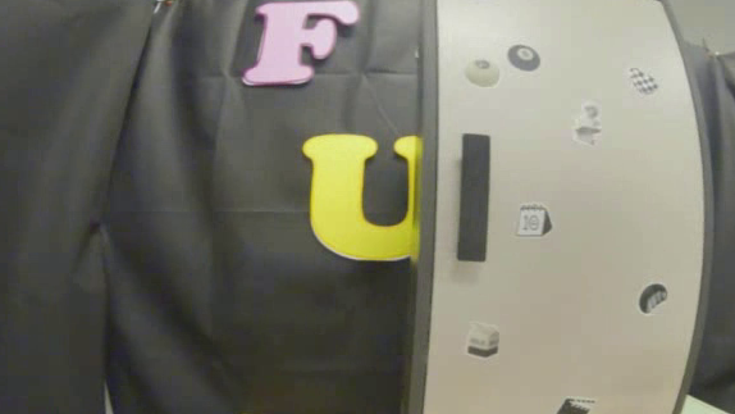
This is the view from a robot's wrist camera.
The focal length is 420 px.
Comparing how far the surface at (211, 209) and the surface at (519, 91) are from the camera, the farther is the surface at (211, 209).
The surface at (78, 26) appears at a camera distance of 779 mm.
Between the surface at (558, 160) and the surface at (88, 341), the one that comes first in depth is the surface at (558, 160).
The range from the camera to the surface at (163, 53) is 1030 mm.
